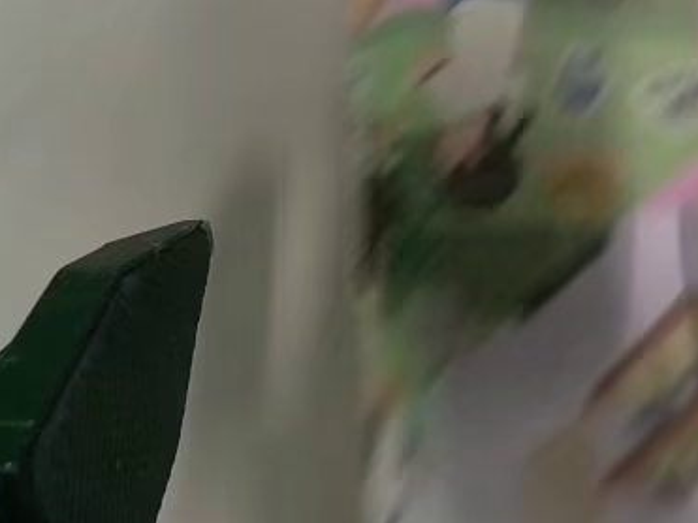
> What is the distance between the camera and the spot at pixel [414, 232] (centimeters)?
11 cm.
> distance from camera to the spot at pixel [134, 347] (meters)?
0.08 m.
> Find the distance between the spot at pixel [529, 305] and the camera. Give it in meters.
0.11 m.
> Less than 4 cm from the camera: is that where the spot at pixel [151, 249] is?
No.
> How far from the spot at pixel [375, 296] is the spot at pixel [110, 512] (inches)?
2 in.
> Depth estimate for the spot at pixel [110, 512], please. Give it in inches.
3 in.
